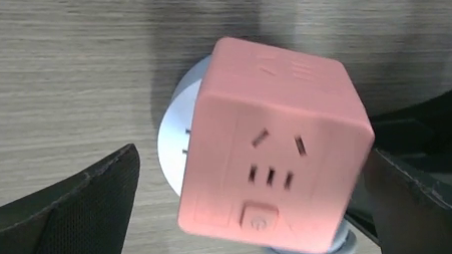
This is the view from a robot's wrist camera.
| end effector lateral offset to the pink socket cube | 0.9 centimetres right |
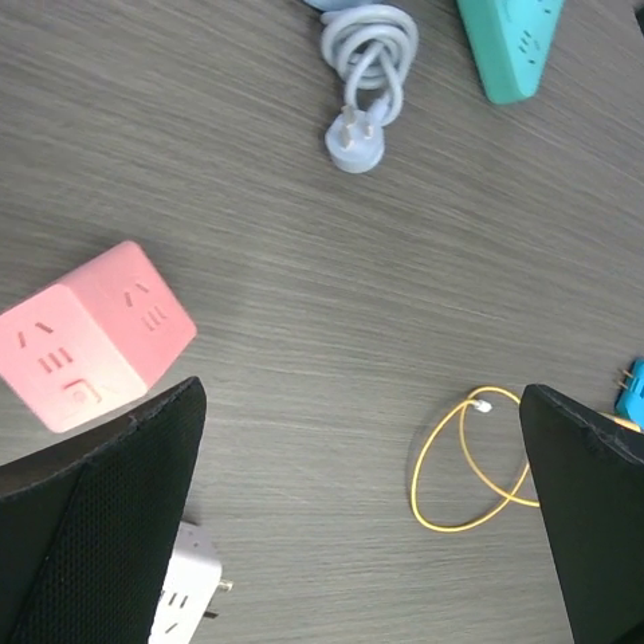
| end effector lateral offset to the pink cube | 12.2 centimetres left |
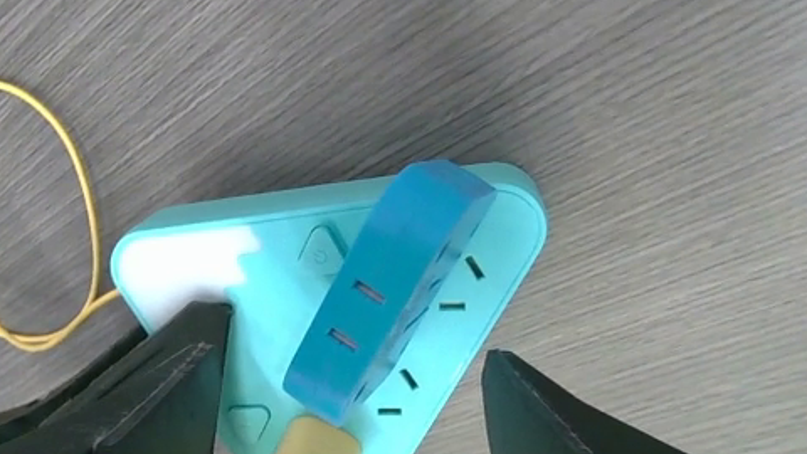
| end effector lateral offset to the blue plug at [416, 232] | 1.5 centimetres right |
